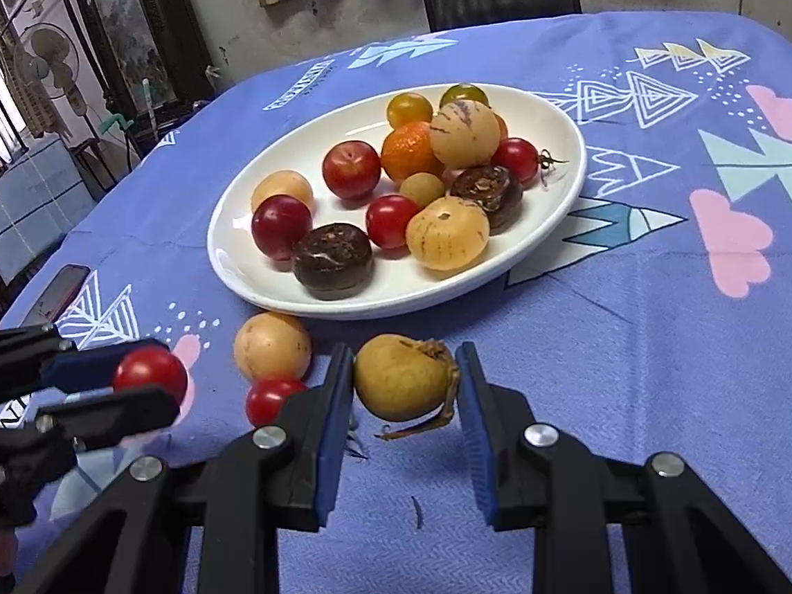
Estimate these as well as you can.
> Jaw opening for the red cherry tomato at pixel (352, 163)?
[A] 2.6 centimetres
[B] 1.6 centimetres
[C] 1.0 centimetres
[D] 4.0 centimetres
D
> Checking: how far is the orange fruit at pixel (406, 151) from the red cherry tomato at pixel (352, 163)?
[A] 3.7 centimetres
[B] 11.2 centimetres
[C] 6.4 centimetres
A
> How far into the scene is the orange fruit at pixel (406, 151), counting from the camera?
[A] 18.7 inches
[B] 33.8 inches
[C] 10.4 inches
C
